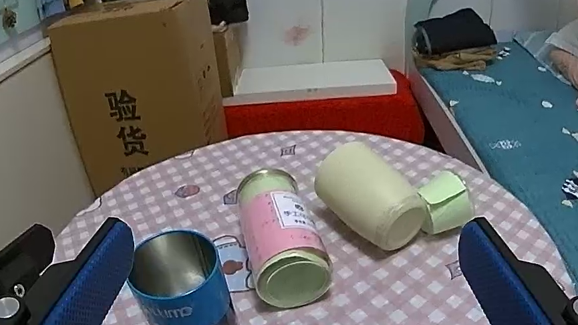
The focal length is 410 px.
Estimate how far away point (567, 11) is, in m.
1.715
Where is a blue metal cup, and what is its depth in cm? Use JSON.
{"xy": [178, 282], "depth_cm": 25.9}
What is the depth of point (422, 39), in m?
1.603
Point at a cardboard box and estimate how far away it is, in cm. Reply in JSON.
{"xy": [226, 35], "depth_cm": 153.5}
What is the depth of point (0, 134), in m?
0.870
